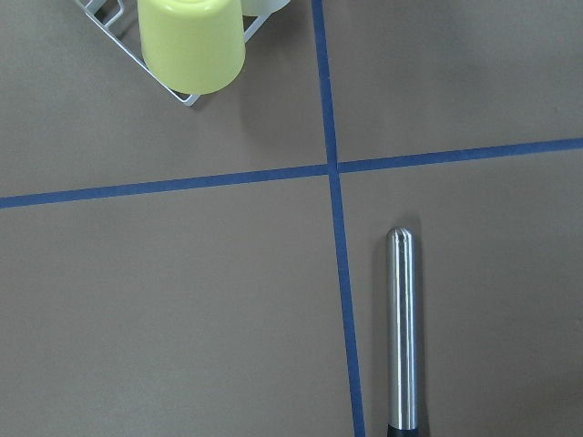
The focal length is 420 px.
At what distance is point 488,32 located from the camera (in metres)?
0.385

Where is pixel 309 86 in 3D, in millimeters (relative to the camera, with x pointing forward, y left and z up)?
(393, -16, 124)

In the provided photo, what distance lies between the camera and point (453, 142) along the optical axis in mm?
386

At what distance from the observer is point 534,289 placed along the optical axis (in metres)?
0.381

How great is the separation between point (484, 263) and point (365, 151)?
0.485 feet

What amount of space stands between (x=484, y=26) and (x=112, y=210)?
1.260ft

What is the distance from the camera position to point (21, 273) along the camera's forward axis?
1.327 ft

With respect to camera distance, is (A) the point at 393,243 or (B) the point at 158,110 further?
(B) the point at 158,110

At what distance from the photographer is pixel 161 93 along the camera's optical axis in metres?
0.399

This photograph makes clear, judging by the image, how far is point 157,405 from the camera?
0.397 metres

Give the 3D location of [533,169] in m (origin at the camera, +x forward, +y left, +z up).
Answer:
(0.382, -0.218, 0.046)

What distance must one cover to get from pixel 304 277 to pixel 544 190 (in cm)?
23.0

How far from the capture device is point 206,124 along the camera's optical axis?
39.7 centimetres

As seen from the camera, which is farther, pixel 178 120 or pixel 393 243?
pixel 178 120

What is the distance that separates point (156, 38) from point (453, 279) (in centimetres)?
31.0

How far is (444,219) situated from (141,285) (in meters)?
0.288

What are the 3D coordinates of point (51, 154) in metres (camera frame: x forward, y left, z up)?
(0.404, 0.230, 0.064)

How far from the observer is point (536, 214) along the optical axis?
382mm

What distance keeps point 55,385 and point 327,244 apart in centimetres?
29.2

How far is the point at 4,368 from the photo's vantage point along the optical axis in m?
0.405
